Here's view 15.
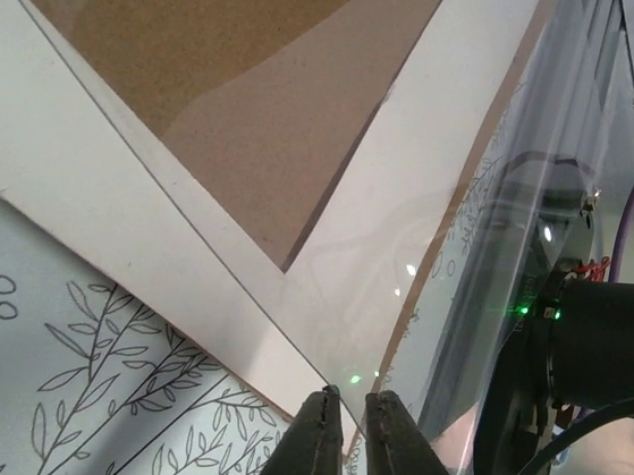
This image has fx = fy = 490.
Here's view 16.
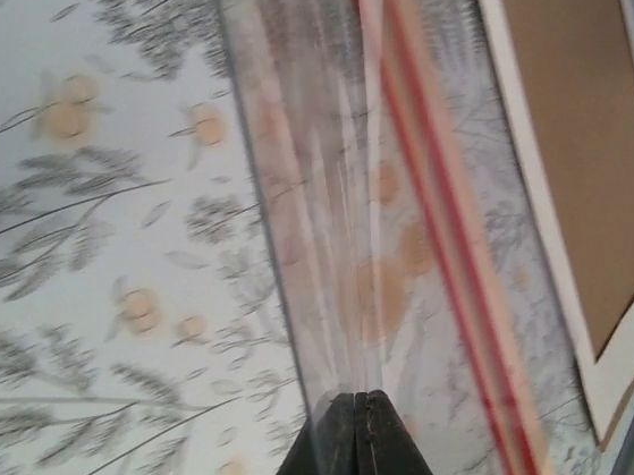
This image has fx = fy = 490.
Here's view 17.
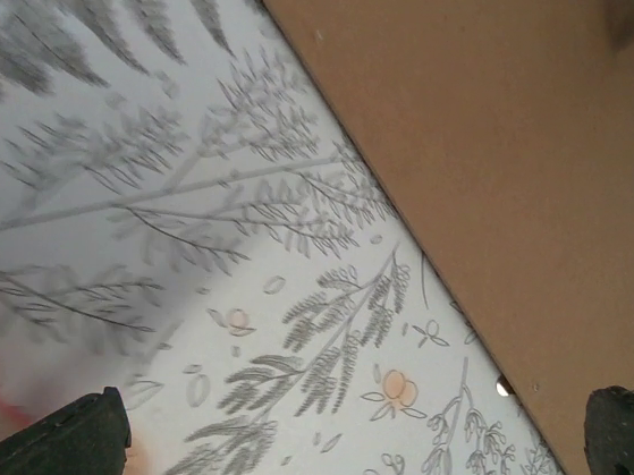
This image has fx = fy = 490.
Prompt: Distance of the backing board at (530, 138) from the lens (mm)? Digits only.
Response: 251

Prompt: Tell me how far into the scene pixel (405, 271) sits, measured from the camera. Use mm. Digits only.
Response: 193

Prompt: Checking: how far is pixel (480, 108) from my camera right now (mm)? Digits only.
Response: 231

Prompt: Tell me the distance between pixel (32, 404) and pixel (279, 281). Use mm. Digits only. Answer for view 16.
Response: 90

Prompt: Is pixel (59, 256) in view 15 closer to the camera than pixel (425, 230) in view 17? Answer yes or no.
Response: Yes.

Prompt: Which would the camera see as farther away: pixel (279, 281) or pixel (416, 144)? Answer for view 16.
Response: pixel (416, 144)

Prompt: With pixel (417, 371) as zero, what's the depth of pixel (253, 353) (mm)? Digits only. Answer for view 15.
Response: -57

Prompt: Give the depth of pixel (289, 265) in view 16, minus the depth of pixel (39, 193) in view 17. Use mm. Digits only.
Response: 70

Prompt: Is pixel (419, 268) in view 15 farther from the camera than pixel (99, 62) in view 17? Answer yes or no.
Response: Yes.

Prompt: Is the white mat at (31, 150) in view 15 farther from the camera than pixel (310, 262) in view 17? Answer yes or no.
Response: No.

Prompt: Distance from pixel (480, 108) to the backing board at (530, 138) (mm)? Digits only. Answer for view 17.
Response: 40

